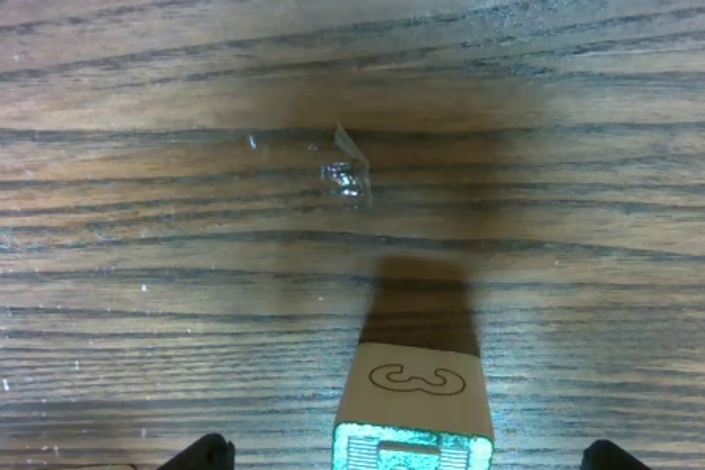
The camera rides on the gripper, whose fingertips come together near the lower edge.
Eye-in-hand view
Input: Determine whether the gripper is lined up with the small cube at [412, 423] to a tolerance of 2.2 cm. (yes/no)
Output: Yes
